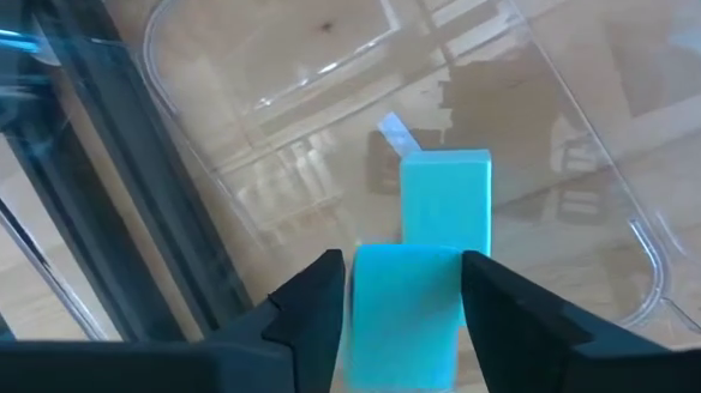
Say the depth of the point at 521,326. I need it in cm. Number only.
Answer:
6.9
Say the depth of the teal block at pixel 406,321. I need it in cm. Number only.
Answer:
10.6
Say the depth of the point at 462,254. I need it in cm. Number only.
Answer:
10.4
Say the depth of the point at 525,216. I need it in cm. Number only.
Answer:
15.5
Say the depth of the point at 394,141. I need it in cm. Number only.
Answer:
16.7
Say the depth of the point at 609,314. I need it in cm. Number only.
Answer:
15.2
